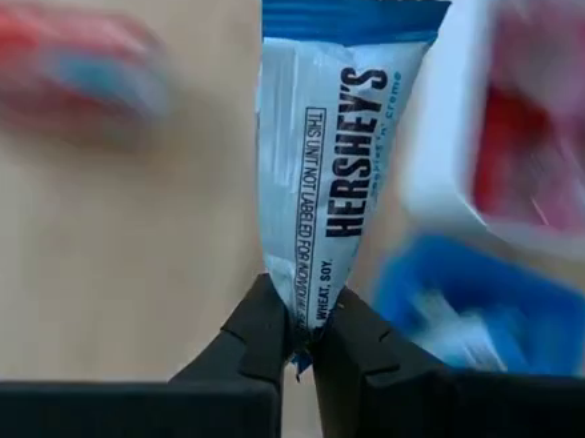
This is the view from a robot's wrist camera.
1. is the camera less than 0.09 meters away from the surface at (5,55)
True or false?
False.
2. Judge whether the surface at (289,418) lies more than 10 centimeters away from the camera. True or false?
True.
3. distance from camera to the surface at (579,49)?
The surface at (579,49) sits about 30.9 centimeters away.
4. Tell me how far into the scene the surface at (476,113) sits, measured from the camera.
It's roughly 29.6 centimeters from the lens.
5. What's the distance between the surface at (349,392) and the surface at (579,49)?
It comes to 33.6 centimeters.
